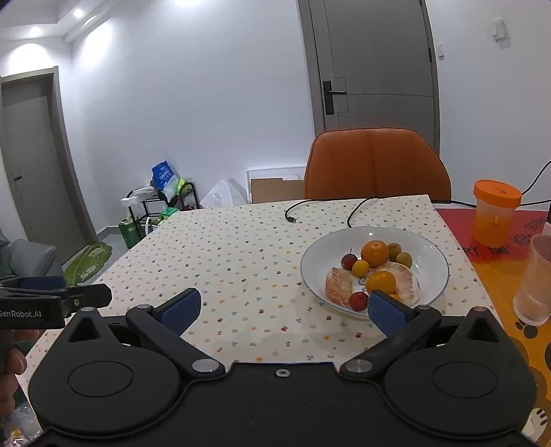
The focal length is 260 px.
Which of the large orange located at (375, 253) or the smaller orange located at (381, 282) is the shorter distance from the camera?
The smaller orange.
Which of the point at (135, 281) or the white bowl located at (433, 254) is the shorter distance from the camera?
The white bowl located at (433, 254).
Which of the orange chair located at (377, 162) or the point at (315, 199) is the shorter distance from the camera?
The point at (315, 199).
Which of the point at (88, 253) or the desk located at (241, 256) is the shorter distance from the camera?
The desk located at (241, 256).
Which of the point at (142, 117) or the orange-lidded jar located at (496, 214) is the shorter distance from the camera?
The orange-lidded jar located at (496, 214).
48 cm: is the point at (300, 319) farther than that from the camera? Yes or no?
No.
